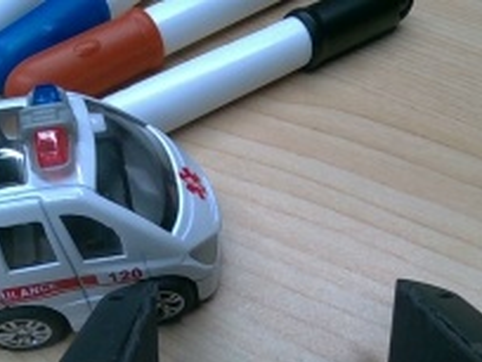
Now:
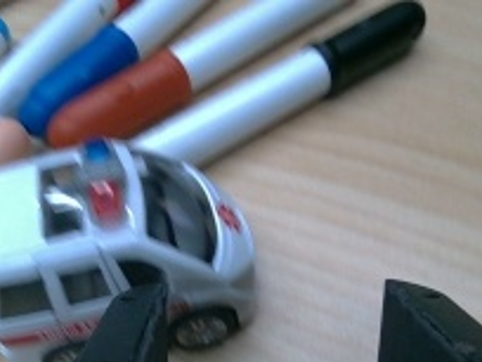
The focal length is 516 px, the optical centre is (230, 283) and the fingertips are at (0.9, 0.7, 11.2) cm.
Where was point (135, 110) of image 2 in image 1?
[101, 68]
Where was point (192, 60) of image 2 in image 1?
[167, 21]
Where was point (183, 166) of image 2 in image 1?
[145, 125]
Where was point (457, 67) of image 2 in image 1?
[444, 48]
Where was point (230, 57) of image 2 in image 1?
[206, 22]
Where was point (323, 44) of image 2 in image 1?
[306, 12]
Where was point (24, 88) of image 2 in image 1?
out of view
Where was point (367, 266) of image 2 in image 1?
[341, 246]
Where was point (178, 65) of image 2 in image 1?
[151, 24]
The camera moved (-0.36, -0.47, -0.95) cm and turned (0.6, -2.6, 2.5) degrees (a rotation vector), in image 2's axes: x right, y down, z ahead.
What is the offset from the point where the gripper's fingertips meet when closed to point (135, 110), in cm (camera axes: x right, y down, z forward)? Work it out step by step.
Match in image 1: (101, 68)
Lens distortion: small
Without the rotation = (101, 68) rotated by (-0.6, 2.6, -2.5) degrees = (117, 82)
Shift in y = 82 - 110 = -28 px
Pixels from centre = 82 - 283 = -201 px
Depth = (focal length * move down - pixels from centre * move ahead) / shift = (516 * (-0.47) - (-201) * (-0.95)) / (-28) = (-242.52 - 190.95) / (-28) = -433.47 / (-28) = 15.5 cm
Right of the camera = (x - centre x) * depth / focal length = (135 - 230) * 15.5 / 516 = -2.9 cm
Down from the camera = (y - centre y) * depth / focal length = (110 - 283) * 15.5 / 516 = -5.2 cm
Offset = (right, down, depth) - fingertips = (-2.9, -5.2, 15.5) - (0.9, 0.7, 11.2) = (-3.8, -5.9, 4.3) cm
Is that point where the fingertips would close? no
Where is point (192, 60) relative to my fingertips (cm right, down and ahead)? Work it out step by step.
Match in image 1: (167, 21)
Lens distortion: small
Without the rotation = (167, 21) rotated by (-0.6, 2.6, -2.5) degrees = (180, 31)
Shift in y = 31 - 60 = -29 px
Pixels from centre = 31 - 283 = -252 px
Depth = (focal length * move down - pixels from centre * move ahead) / shift = (516 * (-0.47) - (-252) * (-0.95)) / (-29) = (-242.52 - 239.4) / (-29) = -481.92 / (-29) = 16.6 cm
Right of the camera = (x - centre x) * depth / focal length = (192 - 230) * 16.6 / 516 = -1.2 cm
Down from the camera = (y - centre y) * depth / focal length = (60 - 283) * 16.6 / 516 = -7.2 cm
Offset = (right, down, depth) - fingertips = (-1.2, -7.2, 16.6) - (0.9, 0.7, 11.2) = (-2.1, -7.9, 5.4) cm
Is that point where the fingertips would close? no
